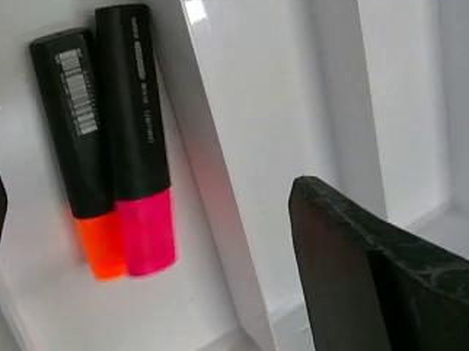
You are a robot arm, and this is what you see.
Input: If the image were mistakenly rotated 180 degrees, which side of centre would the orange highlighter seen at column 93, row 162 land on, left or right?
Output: right
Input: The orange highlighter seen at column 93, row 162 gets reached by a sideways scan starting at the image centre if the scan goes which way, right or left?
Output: left
